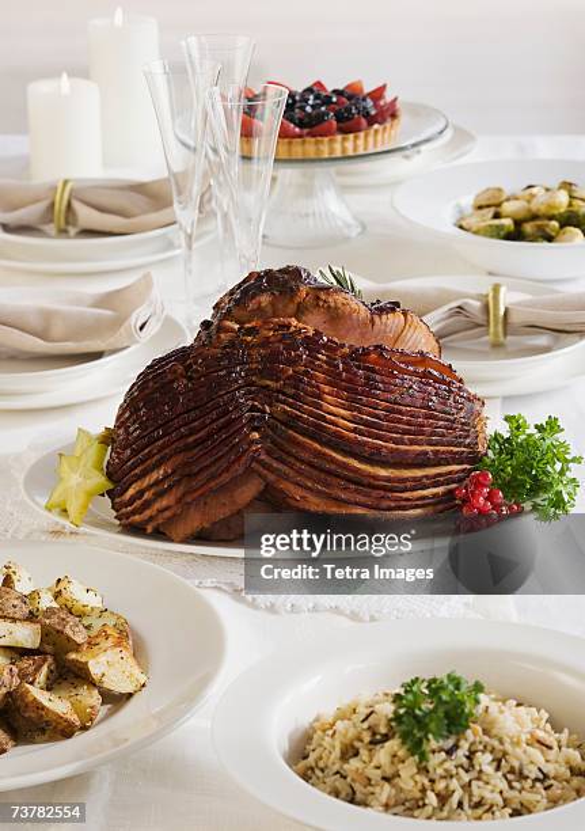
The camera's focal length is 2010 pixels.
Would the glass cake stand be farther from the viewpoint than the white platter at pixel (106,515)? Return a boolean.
true
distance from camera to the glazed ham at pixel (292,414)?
1.41 meters
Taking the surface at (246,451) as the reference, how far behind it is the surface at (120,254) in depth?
0.60 meters
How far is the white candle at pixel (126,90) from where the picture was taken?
2.40 meters
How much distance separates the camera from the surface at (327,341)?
1.43 meters
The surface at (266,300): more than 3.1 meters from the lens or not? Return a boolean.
false
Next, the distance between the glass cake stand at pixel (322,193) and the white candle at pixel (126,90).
0.41 meters
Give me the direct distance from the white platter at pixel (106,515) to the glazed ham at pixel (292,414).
0.16 meters
